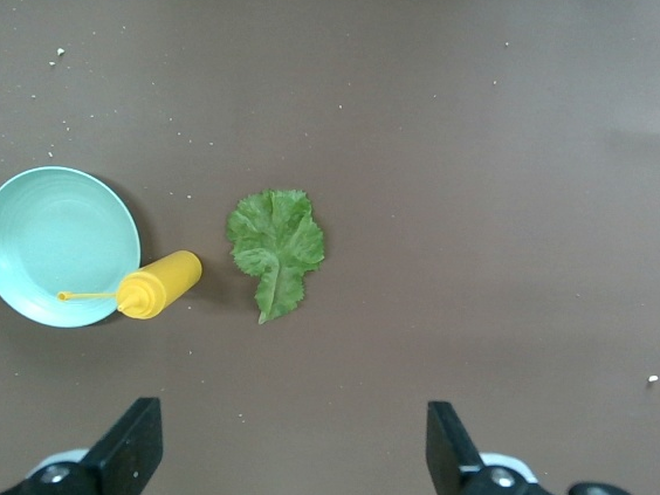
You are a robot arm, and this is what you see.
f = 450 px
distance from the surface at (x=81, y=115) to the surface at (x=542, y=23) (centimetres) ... 56.3
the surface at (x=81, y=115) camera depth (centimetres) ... 54.8
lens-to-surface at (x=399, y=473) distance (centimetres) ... 61.3
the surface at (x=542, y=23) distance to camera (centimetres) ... 52.8
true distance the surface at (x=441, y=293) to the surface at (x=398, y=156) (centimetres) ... 18.1
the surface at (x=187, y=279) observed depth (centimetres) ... 51.9
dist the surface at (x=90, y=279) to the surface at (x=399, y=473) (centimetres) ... 48.2
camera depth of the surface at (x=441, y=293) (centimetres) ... 57.6
